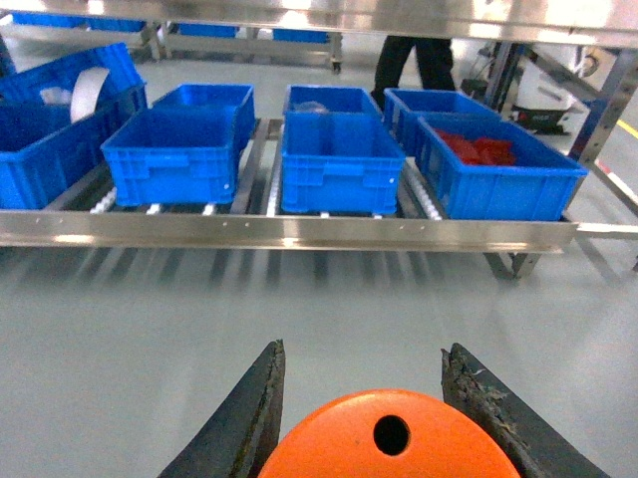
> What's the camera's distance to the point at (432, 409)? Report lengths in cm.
7 centimetres
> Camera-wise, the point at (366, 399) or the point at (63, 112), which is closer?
The point at (366, 399)
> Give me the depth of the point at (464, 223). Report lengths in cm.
107 centimetres
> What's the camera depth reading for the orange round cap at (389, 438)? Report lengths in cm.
7 centimetres
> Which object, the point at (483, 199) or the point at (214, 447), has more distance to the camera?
The point at (483, 199)
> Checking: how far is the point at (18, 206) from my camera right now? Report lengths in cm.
99 centimetres
